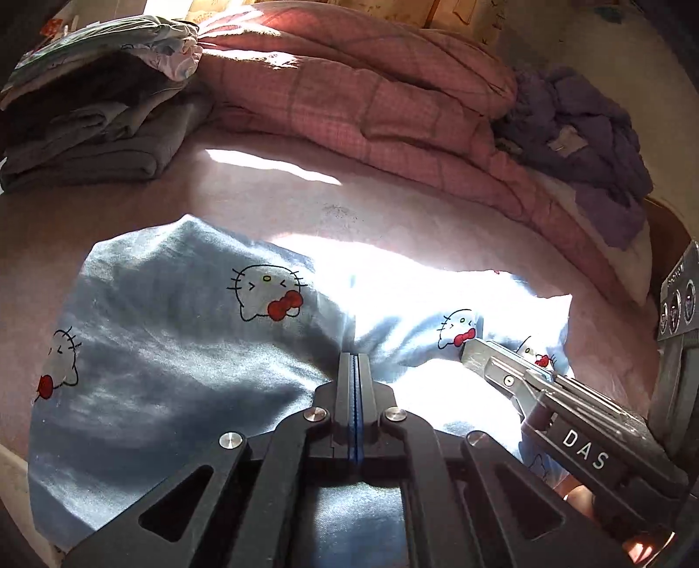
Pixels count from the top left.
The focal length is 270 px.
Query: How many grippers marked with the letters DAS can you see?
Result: There is one gripper with those letters visible on it.
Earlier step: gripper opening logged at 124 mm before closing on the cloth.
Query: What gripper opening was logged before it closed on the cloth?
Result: 124 mm
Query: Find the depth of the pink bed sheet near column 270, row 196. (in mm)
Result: 216 millimeters
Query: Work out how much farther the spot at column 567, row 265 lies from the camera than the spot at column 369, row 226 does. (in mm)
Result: 152 millimeters
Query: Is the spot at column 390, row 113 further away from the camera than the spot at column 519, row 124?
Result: Nope
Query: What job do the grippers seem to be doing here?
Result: Handling or folding a piece of fabric
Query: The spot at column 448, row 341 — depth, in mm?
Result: 142 millimeters
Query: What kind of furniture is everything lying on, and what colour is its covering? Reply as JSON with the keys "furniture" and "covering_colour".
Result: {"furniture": "bed", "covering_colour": "pink"}
